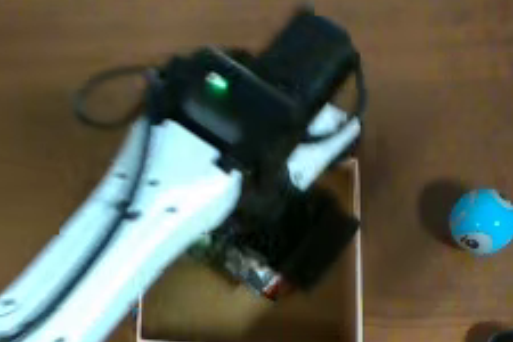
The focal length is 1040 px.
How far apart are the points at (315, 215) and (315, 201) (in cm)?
1.0
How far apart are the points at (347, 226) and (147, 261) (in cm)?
25.8
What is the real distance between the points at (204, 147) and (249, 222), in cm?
15.3
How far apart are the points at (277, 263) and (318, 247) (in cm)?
3.8
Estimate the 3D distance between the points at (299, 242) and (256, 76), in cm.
17.6
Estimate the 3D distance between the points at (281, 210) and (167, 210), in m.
0.184
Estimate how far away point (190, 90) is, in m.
0.575
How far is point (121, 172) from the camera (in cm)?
55.9
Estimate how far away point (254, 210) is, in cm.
68.9
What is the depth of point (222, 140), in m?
0.563
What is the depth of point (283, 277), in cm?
73.8
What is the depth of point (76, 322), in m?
0.526
